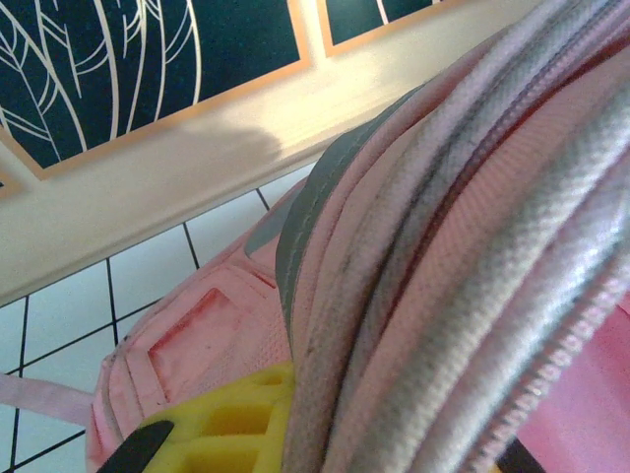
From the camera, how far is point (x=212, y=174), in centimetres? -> 49.6 cm
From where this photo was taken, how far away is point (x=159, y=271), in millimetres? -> 439 mm
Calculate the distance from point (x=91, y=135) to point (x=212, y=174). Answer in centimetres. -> 14.0 cm
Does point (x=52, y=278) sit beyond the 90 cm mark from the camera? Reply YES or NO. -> NO
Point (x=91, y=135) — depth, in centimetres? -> 40.9 cm
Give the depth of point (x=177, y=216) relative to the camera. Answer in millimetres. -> 494 mm
